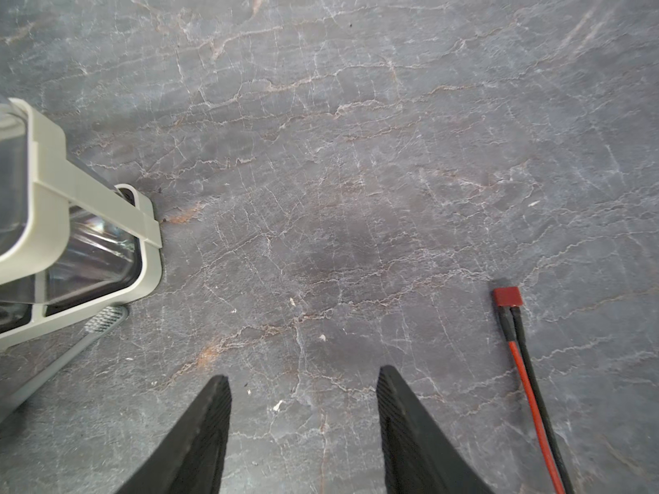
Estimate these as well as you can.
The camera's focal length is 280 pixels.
In camera coordinates, the point at (223, 189) has a depth of 21.7 cm.
The distance from the camera to the point at (139, 266) is 17.9 cm.
In camera coordinates, the point at (54, 99) has a depth of 24.0 cm.
The estimated distance from the point at (299, 119) to the point at (54, 99) is 24.7 cm.
The camera's distance to the point at (407, 216) comes out to 21.4 cm.
